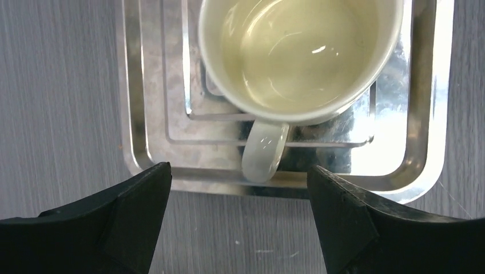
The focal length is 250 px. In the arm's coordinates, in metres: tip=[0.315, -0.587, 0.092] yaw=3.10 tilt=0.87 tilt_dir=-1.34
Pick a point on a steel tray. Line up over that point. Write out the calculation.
Steel tray: pixel (378, 145)
Going straight down, the gripper lands at: (261, 156)
Offset right in the picture ≈ 0.090 m
Offset up in the picture ≈ 0.011 m
Picture right, in the arm's axes = (cos(yaw), sin(yaw)) = (cos(3.10), sin(3.10)) = (-0.999, 0.042)
Picture up, in the arm's axes = (-sin(yaw), cos(yaw)) = (-0.042, -0.999)
Move = offset right × picture right + offset up × picture up = 0.090 × (-0.999, 0.042) + 0.011 × (-0.042, -0.999) = (-0.090, -0.007) m
Goal = tip + move = (0.315, -0.587) + (-0.090, -0.007) = (0.225, -0.594) m
Length of the move = √((-0.090)² + (-0.007)²) = 0.090 m
Lined up before moving (within 0.02 m)? 0.090 ≥ 0.02, so no
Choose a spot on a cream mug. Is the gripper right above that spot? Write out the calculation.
Cream mug: pixel (295, 53)
Going straight down, the gripper lands at: (261, 156)
Offset right in the picture ≈ 0.029 m
Offset up in the picture ≈ 0.081 m
Picture right, in the arm's axes = (cos(yaw), sin(yaw)) = (cos(3.10), sin(3.10)) = (-0.999, 0.042)
Picture up, in the arm's axes = (-sin(yaw), cos(yaw)) = (-0.042, -0.999)
Move = offset right × picture right + offset up × picture up = 0.029 × (-0.999, 0.042) + 0.081 × (-0.042, -0.999) = (-0.032, -0.080) m
Goal = tip + move = (0.315, -0.587) + (-0.032, -0.080) = (0.283, -0.667) m
Length of the move = √((-0.032)² + (-0.080)²) = 0.086 m
Lined up (within 0.02 m)? 0.086 ≥ 0.02, so no
